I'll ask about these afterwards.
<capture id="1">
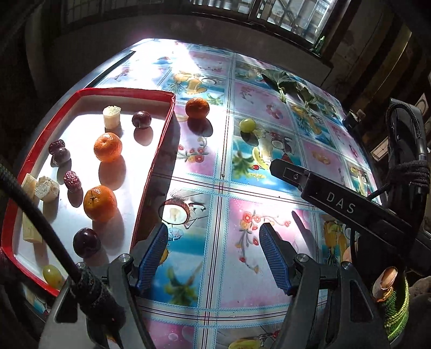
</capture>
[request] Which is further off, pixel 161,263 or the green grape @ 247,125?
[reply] The green grape @ 247,125.
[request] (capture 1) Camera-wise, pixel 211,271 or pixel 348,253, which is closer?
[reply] Pixel 211,271.
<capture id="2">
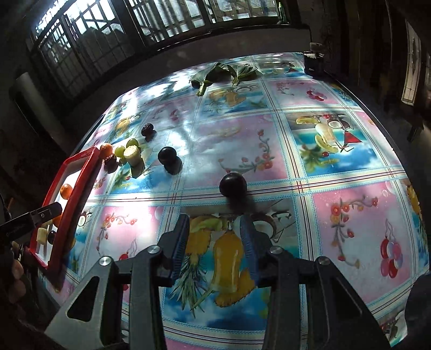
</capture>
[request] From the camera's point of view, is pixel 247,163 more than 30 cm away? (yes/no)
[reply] No.
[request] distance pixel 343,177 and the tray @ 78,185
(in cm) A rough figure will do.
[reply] Around 43 cm.
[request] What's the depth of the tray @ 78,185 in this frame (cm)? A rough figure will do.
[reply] Around 25 cm.
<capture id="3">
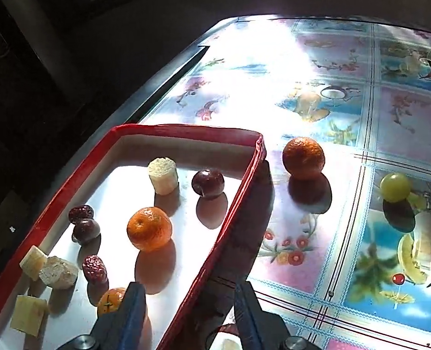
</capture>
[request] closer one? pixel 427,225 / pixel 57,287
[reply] Pixel 427,225.
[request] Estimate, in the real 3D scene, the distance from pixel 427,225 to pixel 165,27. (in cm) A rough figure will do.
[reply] Around 156 cm.
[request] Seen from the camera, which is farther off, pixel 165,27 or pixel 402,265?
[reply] Pixel 165,27.
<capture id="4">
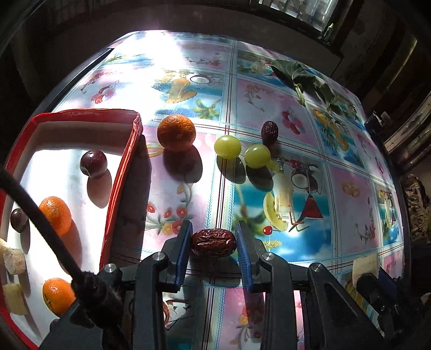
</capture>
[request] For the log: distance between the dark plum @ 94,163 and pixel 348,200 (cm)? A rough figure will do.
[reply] Around 31 cm.
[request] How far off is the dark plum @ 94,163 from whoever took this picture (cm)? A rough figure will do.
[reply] Around 12 cm.
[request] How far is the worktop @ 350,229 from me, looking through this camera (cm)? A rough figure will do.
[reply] Around 16 cm.
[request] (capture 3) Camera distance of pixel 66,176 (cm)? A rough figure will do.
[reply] Around 36 cm.
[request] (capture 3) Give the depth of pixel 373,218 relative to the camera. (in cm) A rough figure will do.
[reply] Around 20 cm.
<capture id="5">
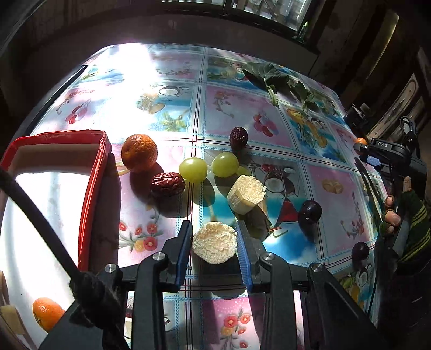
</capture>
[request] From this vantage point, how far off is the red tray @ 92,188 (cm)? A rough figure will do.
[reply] Around 10 cm.
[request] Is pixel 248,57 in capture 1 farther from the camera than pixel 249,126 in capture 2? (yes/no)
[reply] Yes.
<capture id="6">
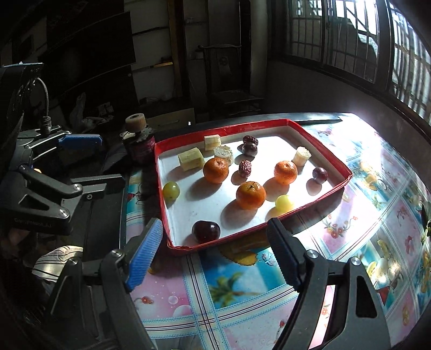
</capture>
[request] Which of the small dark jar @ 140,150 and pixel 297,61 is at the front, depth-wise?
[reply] The small dark jar @ 140,150.
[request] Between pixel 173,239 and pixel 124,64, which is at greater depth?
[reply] Pixel 124,64.
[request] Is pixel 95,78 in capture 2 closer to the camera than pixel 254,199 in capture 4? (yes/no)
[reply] No.
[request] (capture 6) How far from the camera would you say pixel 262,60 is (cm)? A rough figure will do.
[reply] Around 147 cm.
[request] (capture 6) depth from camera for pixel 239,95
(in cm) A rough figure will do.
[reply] Around 146 cm.
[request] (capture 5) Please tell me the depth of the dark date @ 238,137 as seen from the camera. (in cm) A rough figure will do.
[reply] Around 18 cm.
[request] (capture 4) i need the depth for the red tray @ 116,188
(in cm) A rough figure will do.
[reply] Around 10 cm.
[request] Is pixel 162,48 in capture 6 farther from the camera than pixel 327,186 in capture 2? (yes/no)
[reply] Yes.
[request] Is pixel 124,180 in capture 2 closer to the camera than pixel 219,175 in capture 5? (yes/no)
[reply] No.
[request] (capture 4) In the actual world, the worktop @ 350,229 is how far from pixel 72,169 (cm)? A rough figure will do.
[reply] Around 34 cm.
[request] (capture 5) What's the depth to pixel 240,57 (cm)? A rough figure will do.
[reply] Around 34 cm.
